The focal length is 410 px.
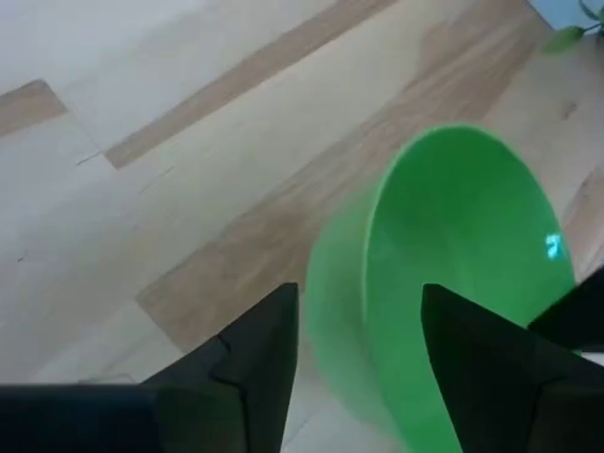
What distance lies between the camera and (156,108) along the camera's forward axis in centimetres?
17.8

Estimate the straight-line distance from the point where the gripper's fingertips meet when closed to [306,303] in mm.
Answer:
75

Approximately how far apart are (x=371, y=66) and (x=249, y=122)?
8.2 cm

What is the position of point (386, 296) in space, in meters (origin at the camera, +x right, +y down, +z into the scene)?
(0.039, 0.032, 0.189)

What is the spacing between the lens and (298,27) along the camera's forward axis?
0.698ft

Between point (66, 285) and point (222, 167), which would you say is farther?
point (222, 167)

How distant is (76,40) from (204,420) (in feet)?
0.578

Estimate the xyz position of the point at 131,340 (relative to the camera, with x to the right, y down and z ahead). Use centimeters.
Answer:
(-6.6, 4.4, 16.0)

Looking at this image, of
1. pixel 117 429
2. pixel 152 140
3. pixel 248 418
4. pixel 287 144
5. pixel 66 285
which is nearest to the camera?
pixel 117 429

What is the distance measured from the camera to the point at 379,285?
188 mm

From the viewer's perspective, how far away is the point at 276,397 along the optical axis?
8.0cm

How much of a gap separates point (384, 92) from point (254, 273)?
125 millimetres

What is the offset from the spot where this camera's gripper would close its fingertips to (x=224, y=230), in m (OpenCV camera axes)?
(-0.049, -0.018, 0.073)

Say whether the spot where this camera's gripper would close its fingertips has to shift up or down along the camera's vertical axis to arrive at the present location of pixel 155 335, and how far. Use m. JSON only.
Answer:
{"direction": "down", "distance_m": 0.023}

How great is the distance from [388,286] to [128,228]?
114 mm

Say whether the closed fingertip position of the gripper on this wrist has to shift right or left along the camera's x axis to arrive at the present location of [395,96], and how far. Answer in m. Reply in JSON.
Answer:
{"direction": "right", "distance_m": 0.038}

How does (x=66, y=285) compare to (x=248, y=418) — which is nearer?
(x=248, y=418)

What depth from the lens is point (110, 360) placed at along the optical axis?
0.514 ft

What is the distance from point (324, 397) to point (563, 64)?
298 mm

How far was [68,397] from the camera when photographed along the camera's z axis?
0.037 meters

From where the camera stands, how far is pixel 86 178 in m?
0.163

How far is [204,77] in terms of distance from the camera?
18.8 centimetres

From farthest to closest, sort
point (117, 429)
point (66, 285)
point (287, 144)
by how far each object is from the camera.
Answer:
point (287, 144) > point (66, 285) > point (117, 429)

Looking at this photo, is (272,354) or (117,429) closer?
(117,429)

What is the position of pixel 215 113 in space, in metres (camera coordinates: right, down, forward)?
(-0.039, -0.051, 0.188)

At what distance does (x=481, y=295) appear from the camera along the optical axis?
0.187 meters

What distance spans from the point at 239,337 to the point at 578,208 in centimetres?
29.6
